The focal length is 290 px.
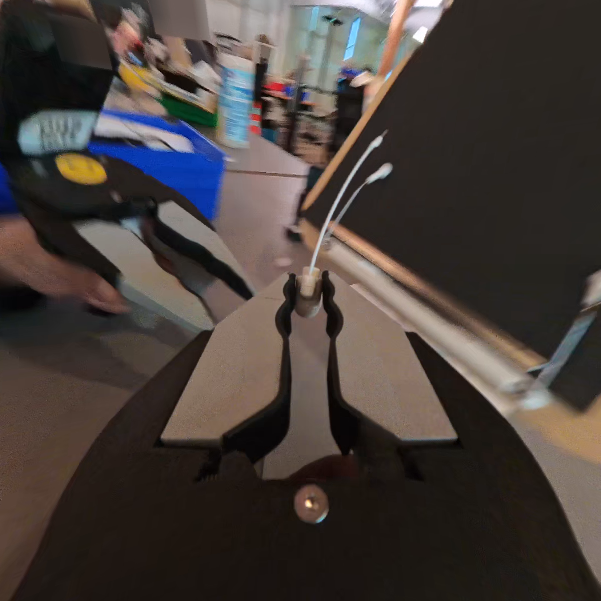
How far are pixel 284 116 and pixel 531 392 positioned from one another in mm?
5019

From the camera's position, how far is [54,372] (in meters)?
0.222

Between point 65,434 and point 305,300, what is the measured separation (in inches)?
7.16

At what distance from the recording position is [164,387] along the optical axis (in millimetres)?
77

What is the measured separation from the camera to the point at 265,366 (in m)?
0.082

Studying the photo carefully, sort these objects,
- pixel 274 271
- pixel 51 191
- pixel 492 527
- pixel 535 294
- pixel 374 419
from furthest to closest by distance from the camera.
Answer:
pixel 274 271 > pixel 535 294 > pixel 51 191 > pixel 374 419 > pixel 492 527

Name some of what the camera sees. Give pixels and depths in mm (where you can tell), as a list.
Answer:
- blue table (172, 165): 391 mm
- small white plug (308, 299): 135 mm
- thin white cable (336, 201)

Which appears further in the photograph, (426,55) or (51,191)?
(426,55)

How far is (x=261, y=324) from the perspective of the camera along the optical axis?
0.098m

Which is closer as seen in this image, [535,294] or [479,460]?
[479,460]

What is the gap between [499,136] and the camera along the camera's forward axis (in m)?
0.233

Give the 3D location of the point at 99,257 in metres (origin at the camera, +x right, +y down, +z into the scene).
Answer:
(-0.111, -0.024, 0.168)

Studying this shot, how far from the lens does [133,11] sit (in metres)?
4.127

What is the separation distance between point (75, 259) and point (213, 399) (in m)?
0.143

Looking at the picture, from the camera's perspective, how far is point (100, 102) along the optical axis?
0.183 metres

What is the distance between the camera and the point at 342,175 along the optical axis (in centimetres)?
31.1

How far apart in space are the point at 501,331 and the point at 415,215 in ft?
0.389

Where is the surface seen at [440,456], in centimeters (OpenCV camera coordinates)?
(2.9, 3.3, 6.0)
